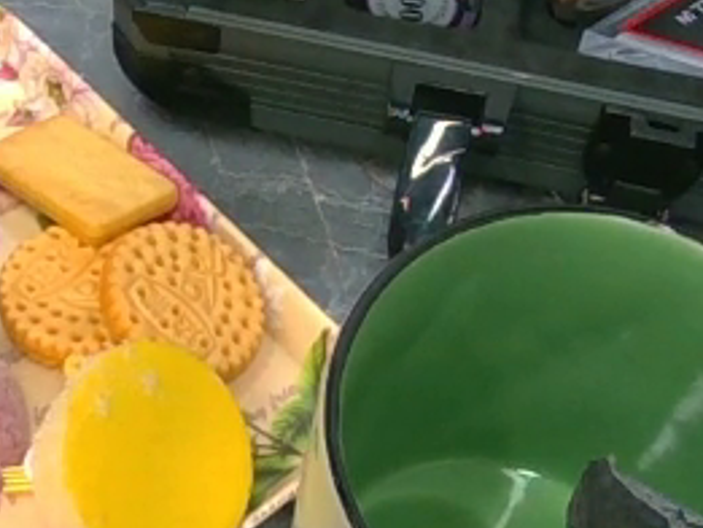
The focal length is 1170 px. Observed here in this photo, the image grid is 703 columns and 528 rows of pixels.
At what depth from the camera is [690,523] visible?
120mm

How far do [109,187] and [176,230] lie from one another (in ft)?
0.093

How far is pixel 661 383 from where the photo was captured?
259mm

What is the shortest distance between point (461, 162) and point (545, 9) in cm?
6.4

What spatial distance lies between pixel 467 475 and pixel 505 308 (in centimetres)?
6.6

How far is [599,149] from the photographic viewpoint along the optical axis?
351 mm

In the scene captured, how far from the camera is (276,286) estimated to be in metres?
0.332

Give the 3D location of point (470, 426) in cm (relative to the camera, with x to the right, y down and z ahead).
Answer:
(2.9, 4.1, 29.1)

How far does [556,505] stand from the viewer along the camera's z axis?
0.985 ft

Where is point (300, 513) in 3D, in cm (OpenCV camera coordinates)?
(-1.0, 4.9, 22.7)

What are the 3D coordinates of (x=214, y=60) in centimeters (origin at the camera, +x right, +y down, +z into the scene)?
(-4.2, -6.0, 35.3)

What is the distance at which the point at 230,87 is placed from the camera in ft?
1.186

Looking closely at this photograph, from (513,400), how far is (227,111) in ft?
0.466

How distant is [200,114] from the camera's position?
372 millimetres

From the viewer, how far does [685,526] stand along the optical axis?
0.391ft

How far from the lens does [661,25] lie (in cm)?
36.8
